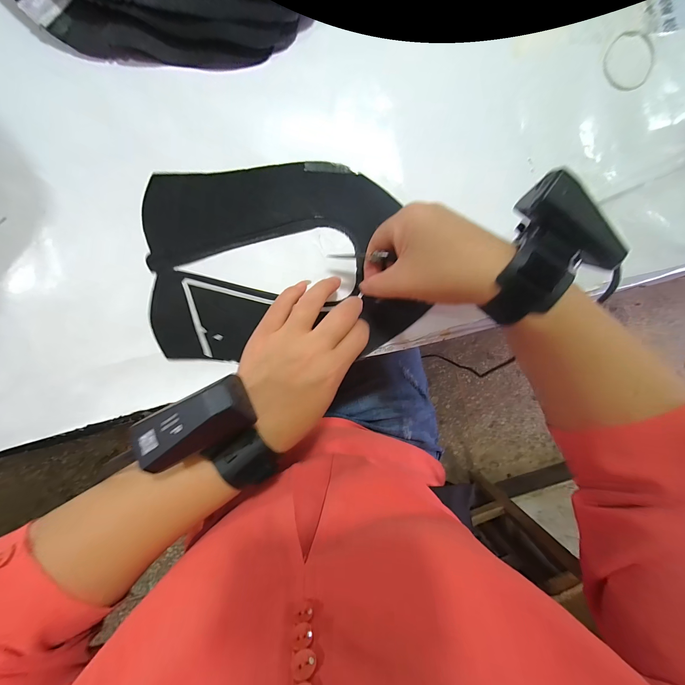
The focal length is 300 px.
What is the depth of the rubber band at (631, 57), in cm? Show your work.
Edges: (627, 30), (627, 92)
Actual size ~ 6.4 cm
Apparent size = 92 - 30 = 62 px
Depth = focal length * actual size / apparent size = 300 * 6.4 / 62 = 31.0 cm
